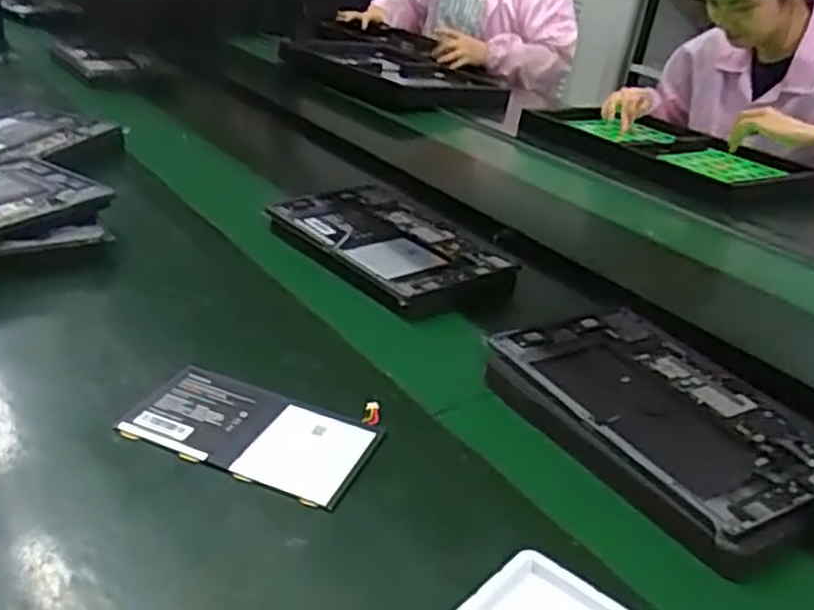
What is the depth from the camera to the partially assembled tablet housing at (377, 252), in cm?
83.6
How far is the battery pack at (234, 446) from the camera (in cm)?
54.8
